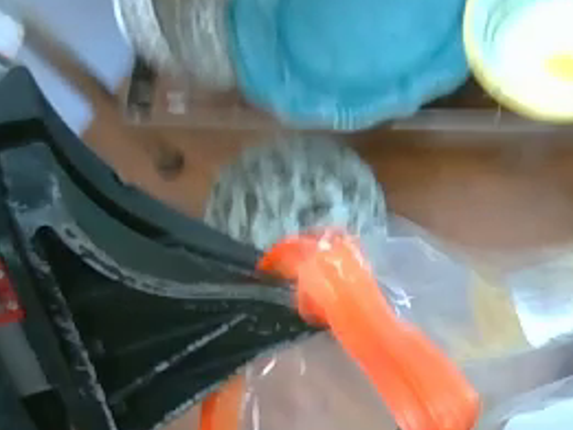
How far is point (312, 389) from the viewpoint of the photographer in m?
0.561

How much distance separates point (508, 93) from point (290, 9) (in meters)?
0.204

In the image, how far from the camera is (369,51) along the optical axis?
59.6cm

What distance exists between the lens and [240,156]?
0.561m

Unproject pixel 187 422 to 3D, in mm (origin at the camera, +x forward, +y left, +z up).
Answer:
(593, 66, -141)

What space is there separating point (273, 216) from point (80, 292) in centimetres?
37.4

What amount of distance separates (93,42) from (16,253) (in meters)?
0.606

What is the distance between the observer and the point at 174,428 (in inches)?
23.46

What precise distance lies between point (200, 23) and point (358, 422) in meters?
0.297

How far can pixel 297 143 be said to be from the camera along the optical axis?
57.9 cm

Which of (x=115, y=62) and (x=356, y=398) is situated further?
(x=115, y=62)

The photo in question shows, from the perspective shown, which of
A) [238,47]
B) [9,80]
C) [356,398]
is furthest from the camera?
[238,47]

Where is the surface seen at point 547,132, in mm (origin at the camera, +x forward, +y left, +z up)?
(516, -157, 51)

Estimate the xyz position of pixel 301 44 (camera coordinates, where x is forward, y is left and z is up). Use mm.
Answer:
(625, -13, 116)

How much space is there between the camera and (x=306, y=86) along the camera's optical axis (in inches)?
23.61

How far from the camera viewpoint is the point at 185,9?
624 millimetres

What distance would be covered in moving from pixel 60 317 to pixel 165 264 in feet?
0.105

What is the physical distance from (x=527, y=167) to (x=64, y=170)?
0.395 meters

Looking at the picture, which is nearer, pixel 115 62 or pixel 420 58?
pixel 420 58

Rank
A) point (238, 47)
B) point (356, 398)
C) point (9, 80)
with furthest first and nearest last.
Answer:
point (238, 47)
point (356, 398)
point (9, 80)

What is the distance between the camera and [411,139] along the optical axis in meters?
0.570

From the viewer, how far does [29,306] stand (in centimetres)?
20.3
